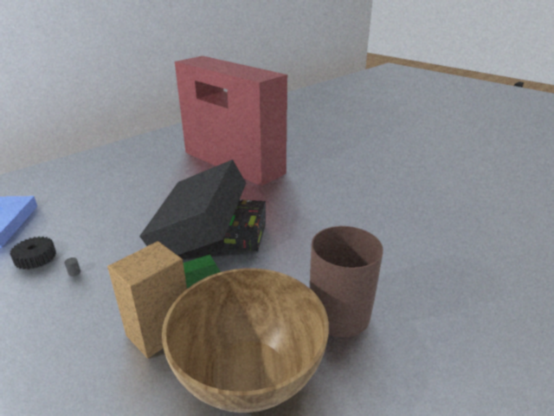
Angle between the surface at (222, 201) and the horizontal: 64 degrees
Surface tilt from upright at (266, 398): 7 degrees
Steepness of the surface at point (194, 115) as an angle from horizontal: 90 degrees
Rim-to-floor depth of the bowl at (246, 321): 6.3 centimetres
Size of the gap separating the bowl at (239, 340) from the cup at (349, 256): 1.6 centimetres
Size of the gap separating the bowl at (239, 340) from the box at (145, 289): 1.2 centimetres
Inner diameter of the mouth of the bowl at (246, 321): 13.4 centimetres
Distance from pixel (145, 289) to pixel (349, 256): 21.3 centimetres
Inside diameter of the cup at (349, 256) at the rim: 6.7 centimetres
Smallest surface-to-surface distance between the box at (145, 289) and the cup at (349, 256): 12.3 centimetres
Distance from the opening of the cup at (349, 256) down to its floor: 8.5 centimetres
